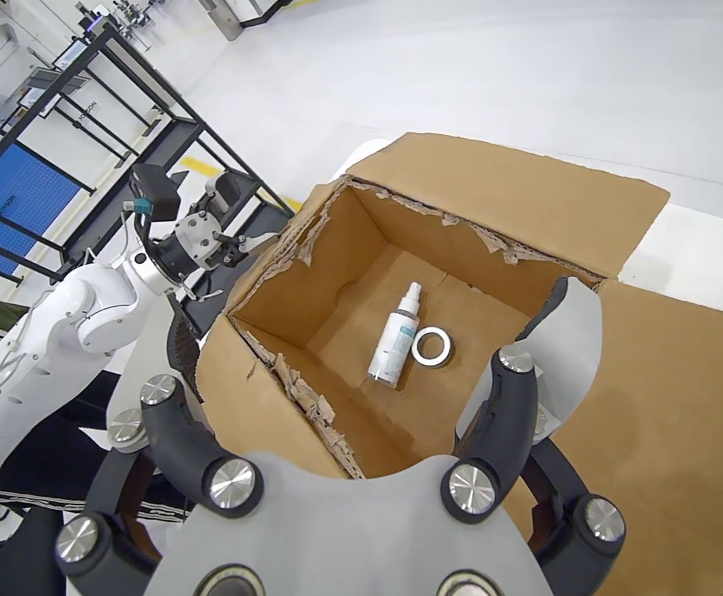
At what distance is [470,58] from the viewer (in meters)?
1.62

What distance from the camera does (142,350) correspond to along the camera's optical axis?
0.317 feet

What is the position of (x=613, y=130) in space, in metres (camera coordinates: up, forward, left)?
(0.615, 1.093, -0.935)

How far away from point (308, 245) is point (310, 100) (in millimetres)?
2304

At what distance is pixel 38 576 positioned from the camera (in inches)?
34.53

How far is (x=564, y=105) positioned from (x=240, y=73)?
3.25m

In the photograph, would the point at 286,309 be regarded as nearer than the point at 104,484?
No

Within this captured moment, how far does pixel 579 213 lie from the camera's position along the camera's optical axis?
0.824 feet

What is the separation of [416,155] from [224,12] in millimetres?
4974

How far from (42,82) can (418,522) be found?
248.7 centimetres

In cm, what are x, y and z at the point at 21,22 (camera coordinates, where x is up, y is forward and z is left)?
(315.9, 309.2, 396.7)

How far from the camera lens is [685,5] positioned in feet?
3.64

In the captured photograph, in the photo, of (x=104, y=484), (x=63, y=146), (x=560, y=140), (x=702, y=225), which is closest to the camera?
(x=104, y=484)

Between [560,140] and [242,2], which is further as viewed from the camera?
[242,2]

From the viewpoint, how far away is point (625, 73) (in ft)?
3.77

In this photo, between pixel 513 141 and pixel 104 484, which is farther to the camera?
pixel 513 141

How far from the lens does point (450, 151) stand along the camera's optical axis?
1.113ft

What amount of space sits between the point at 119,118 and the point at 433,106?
11.227ft

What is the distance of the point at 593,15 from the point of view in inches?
52.42

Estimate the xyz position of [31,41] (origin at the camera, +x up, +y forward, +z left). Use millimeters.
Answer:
(2980, 3231, 3909)

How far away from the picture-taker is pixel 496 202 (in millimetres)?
282

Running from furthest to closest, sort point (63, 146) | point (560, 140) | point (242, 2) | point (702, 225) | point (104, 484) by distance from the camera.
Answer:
point (242, 2)
point (63, 146)
point (560, 140)
point (702, 225)
point (104, 484)

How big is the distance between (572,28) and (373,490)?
6.975 feet
